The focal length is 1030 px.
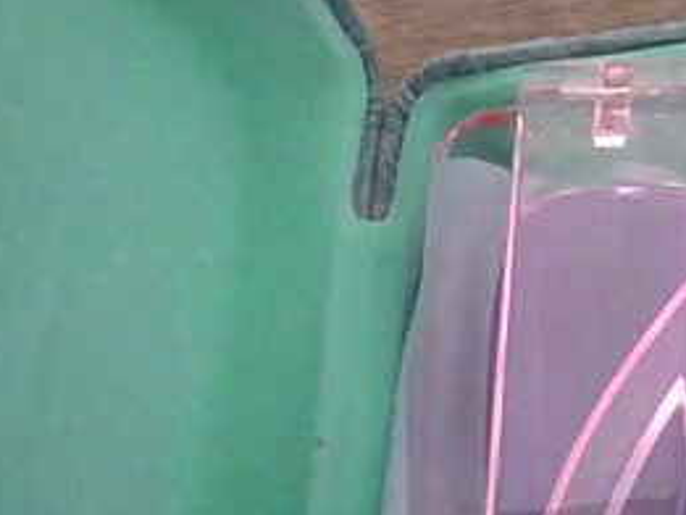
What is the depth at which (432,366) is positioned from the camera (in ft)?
0.39

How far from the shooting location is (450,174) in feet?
0.41

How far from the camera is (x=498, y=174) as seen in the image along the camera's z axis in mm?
122

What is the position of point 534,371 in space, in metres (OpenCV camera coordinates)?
(0.018, 0.011, 0.095)

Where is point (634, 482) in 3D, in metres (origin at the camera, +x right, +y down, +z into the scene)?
(0.027, 0.020, 0.090)

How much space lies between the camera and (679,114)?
10.0cm

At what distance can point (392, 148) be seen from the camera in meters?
0.13

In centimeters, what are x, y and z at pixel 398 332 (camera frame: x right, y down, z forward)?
(0.7, 0.9, 12.2)

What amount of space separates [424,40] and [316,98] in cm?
3.6

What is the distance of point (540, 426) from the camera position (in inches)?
3.68

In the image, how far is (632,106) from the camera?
0.335 feet

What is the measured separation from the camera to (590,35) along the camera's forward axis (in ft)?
0.43

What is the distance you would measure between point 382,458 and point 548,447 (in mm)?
29

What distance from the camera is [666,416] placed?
9.0 cm
